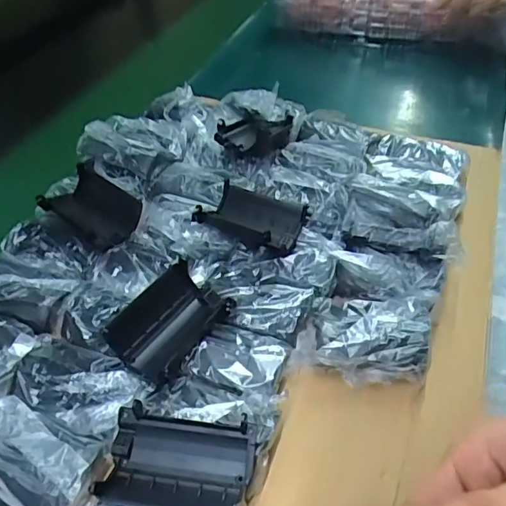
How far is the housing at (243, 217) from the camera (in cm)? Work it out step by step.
Edge pixels: (196, 205), (297, 238)
True size ~ 7.7 cm
Apparent size = sqrt((297 - 196)**2 + (238 - 205)**2) = 106 px
Focal length ~ 490 px
Distance from the camera = focal length * true size / apparent size = 490 * 7.7 / 106 = 35.6 cm
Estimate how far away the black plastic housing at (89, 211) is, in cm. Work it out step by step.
Edge pixels: (39, 195), (106, 250)
True size ~ 6.5 cm
Apparent size = sqrt((106 - 39)**2 + (250 - 195)**2) = 87 px
Distance from the camera = focal length * true size / apparent size = 490 * 6.5 / 87 = 36.6 cm
